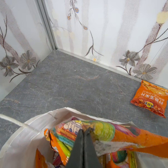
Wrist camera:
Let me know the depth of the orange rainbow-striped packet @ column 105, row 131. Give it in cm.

~10.3 centimetres

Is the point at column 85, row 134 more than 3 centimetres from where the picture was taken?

Yep

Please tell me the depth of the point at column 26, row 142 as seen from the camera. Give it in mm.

~175 millimetres

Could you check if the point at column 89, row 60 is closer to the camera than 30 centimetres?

Nope

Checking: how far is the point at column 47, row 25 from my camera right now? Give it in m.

~0.548 metres

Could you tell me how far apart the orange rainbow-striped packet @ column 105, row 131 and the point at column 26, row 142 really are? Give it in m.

~0.154 metres

